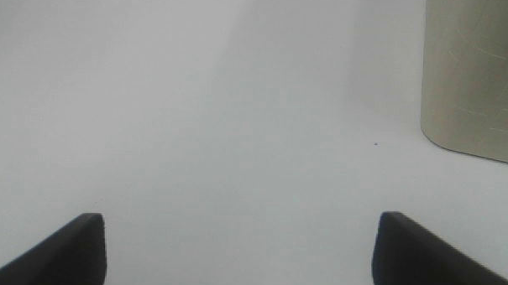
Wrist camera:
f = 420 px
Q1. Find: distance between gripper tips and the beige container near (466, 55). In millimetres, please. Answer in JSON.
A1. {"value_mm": 328}

